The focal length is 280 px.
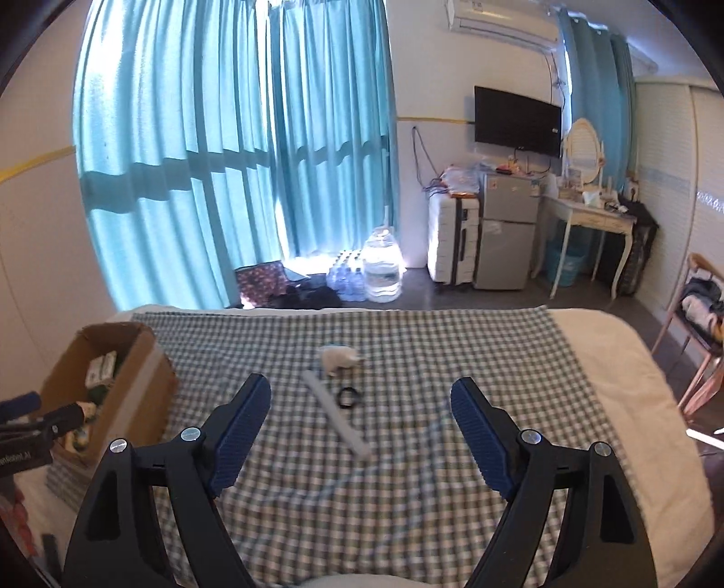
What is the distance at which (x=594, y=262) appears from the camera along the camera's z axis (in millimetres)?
1747

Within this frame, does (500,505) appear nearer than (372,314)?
Yes

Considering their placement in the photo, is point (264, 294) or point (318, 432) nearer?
point (318, 432)

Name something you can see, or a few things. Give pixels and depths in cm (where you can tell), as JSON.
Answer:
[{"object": "white strip", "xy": [337, 416], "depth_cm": 38.3}, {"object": "white bed", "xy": [634, 385]}, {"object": "water jug", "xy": [383, 272]}, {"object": "dressing table", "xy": [588, 217], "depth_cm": 130.6}, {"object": "small fridge", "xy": [507, 231], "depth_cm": 152.9}, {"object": "chair", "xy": [703, 340]}]

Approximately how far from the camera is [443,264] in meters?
1.693

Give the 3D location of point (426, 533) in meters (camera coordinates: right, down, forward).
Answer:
(0.073, 0.257, 0.227)

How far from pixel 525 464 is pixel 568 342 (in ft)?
1.727

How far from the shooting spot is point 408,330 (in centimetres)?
52.7

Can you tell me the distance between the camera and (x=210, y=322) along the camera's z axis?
57.3 centimetres

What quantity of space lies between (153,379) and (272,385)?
209mm

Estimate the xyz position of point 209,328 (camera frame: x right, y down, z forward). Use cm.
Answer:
(-33.8, 5.5, 55.9)

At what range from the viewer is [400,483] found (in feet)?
0.954

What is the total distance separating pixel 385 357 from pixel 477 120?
178.0 centimetres

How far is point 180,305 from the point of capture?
3.326ft

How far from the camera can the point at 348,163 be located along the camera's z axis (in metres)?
1.849

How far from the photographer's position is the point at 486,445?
0.075m

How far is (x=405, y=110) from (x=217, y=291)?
163.7 centimetres

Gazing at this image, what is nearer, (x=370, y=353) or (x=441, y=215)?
(x=370, y=353)
